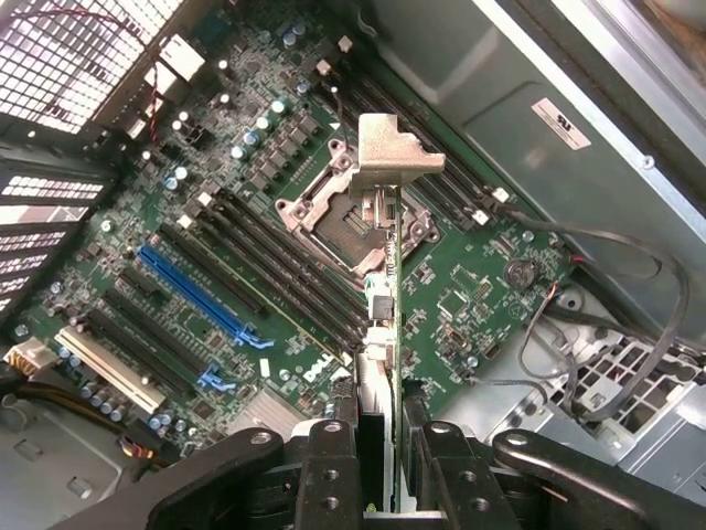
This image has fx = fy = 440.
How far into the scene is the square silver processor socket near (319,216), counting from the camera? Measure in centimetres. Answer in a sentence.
The depth of the square silver processor socket near (319,216) is 30.2 cm.
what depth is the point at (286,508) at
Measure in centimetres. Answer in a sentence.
From the lens, the point at (286,508) is about 9.2 cm away.
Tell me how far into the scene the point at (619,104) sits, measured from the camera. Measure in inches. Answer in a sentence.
The range from the camera to the point at (619,104) is 6.2 in.
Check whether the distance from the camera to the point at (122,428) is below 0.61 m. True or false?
True
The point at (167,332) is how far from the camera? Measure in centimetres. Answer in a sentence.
Looking through the camera, the point at (167,332) is about 31.4 cm away.
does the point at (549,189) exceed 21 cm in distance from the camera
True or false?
True
